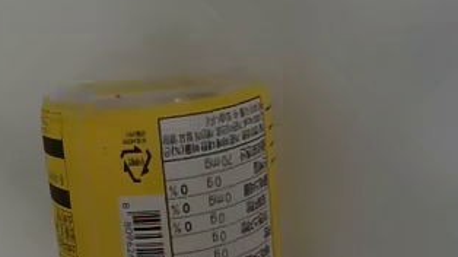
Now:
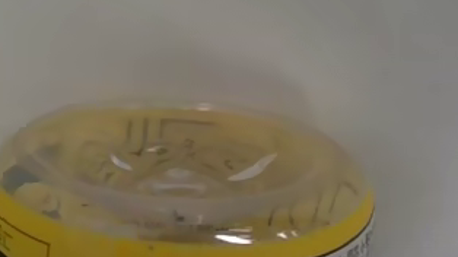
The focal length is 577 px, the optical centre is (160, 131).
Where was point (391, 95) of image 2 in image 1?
[311, 54]
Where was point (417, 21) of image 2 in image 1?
[319, 1]
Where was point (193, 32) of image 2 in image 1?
[180, 28]
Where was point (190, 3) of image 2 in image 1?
[176, 10]
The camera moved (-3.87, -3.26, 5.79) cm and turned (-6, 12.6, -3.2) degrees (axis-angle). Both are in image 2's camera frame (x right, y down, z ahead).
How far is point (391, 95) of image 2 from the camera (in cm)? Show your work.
Same point in image 1: (311, 54)
Lens distortion: small
Corrected for the turn = (311, 54) rotated by (6, -12.6, 3.2) degrees = (188, 0)
Parallax in x = 188 − 391 = -203 px
Pixels from centre = 188 − 160 = 28 px
Depth = (focal length × move right − pixels from centre × move ahead) ÷ parallax = (577 × (-3.87) − 28 × 5.79) ÷ (-203) = (-2232.99 − 162.12) ÷ (-203) = -2395.11 ÷ (-203) = 11.8 cm
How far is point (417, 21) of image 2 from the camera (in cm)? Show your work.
Same point in image 1: (319, 1)
Lens distortion: small
Corrected for the turn = (319, 1) rotated by (6, -12.6, 3.2) degrees = (199, -53)
Parallax in x = 199 − 417 = -218 px
Pixels from centre = 199 − 160 = 39 px
Depth = (focal length × move right − pixels from centre × move ahead) ÷ parallax = (577 × (-3.87) − 39 × 5.79) ÷ (-218) = (-2232.99 − 225.81) ÷ (-218) = -2458.8 ÷ (-218) = 11.3 cm
